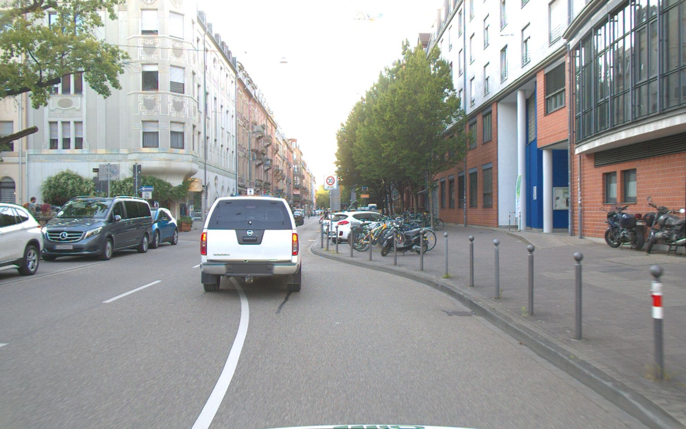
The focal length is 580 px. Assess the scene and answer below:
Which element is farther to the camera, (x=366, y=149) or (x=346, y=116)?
(x=346, y=116)

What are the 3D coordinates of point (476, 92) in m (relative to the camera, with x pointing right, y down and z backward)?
(8.33, -7.43, -37.76)

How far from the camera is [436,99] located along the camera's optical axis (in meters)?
32.5

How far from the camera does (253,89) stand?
75.8 metres

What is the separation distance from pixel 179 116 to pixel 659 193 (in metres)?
31.4

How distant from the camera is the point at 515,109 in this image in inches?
1300

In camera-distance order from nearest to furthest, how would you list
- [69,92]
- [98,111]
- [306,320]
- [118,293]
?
[306,320]
[118,293]
[98,111]
[69,92]

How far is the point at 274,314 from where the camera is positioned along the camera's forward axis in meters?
8.82

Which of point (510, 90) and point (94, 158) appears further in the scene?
point (94, 158)

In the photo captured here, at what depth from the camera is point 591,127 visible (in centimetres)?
1926

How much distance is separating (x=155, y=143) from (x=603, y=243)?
99.0ft

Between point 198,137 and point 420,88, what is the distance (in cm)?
1995

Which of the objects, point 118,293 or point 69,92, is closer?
point 118,293

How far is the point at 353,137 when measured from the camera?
57.7 meters

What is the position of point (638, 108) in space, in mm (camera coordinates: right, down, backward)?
(7915, -2666, -15751)

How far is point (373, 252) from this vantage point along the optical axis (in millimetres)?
19650

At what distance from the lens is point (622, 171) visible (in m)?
18.7

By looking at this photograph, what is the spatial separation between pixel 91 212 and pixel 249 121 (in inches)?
2167

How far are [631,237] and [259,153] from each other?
6270 cm

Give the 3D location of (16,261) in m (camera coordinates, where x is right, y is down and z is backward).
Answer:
(-7.30, 1.05, -12.68)

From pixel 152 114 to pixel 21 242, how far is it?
27.7m

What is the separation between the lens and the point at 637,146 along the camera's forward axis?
17.7 meters

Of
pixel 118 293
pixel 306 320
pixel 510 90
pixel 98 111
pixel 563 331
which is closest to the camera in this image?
pixel 563 331
